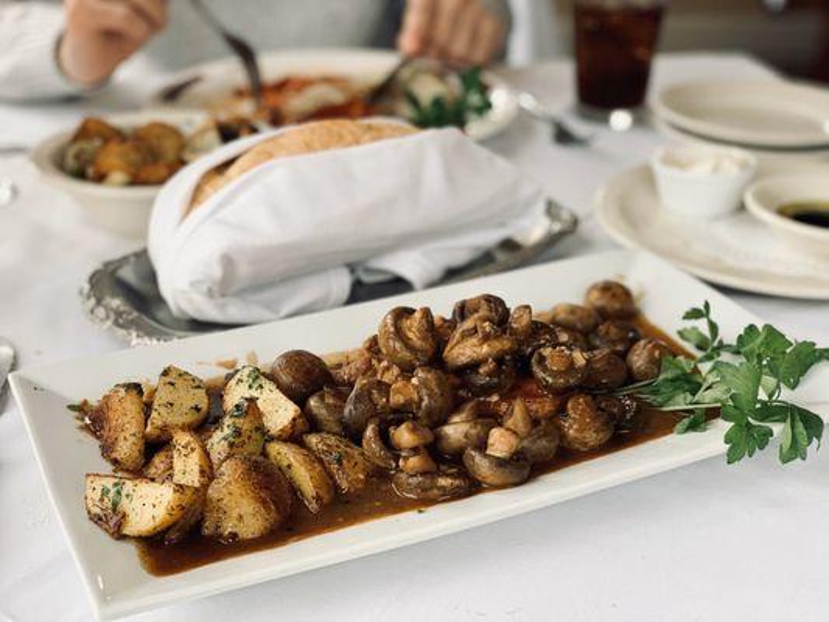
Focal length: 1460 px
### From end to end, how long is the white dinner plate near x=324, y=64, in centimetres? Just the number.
29.2

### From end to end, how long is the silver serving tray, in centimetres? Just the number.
29.5

